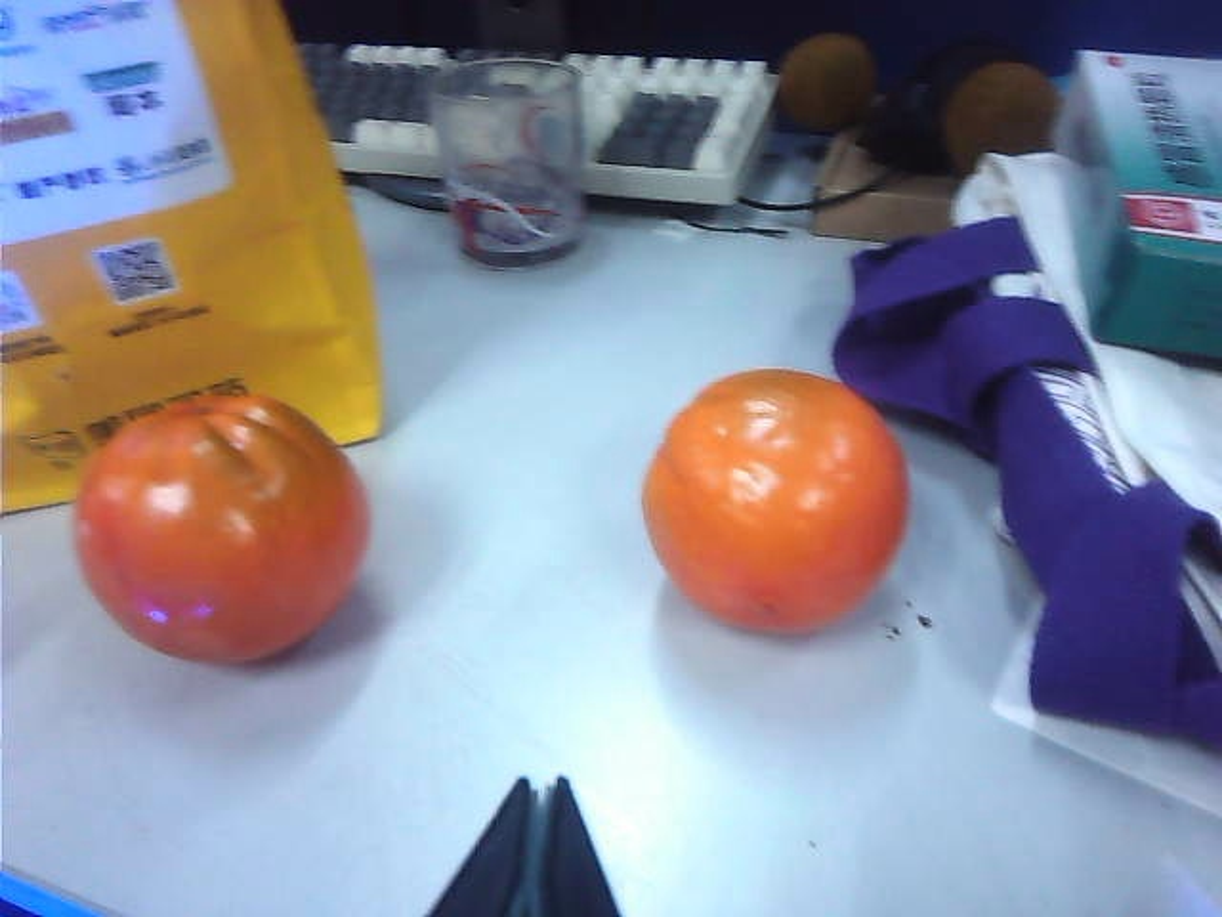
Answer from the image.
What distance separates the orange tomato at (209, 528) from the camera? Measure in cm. 22.4 centimeters
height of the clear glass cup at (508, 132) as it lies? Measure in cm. 8.8 centimeters
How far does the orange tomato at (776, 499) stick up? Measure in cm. 7.4 centimeters
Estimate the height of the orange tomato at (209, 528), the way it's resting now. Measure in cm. 7.5 centimeters
